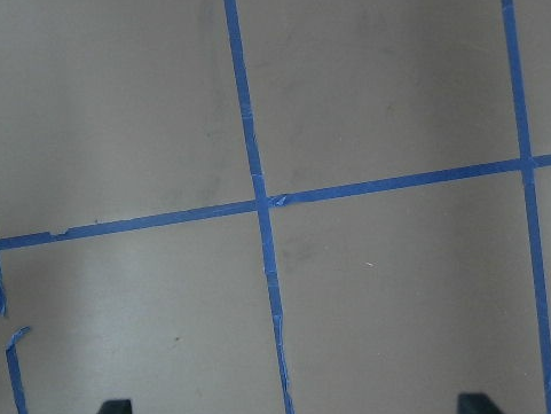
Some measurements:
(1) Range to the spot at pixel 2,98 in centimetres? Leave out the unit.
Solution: 45.3
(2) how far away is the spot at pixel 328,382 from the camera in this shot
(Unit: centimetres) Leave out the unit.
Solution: 48.2
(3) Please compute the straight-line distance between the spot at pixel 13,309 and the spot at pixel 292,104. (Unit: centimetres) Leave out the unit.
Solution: 30.7
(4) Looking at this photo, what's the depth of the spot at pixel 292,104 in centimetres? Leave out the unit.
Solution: 46.5
